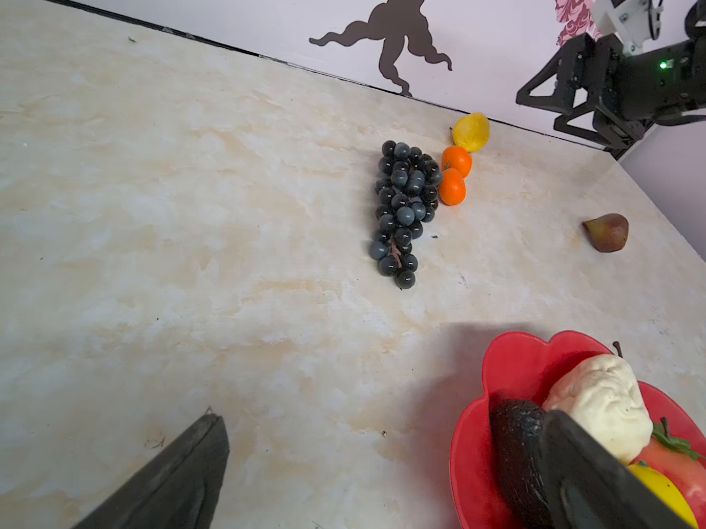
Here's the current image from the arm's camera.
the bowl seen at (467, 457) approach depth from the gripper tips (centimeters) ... 7.5
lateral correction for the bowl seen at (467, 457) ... right
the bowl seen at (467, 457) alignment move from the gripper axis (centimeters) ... right 5.7, down 12.7
